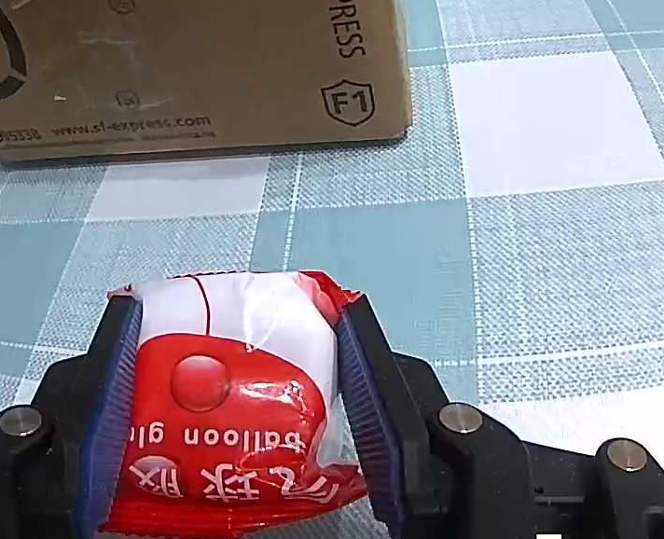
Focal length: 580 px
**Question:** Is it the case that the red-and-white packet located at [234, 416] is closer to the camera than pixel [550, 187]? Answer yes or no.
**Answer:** yes

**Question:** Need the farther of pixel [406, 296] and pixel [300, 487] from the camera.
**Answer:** pixel [406, 296]

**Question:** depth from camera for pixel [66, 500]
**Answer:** approximately 65mm

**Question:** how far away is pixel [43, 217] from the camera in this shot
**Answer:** approximately 230mm

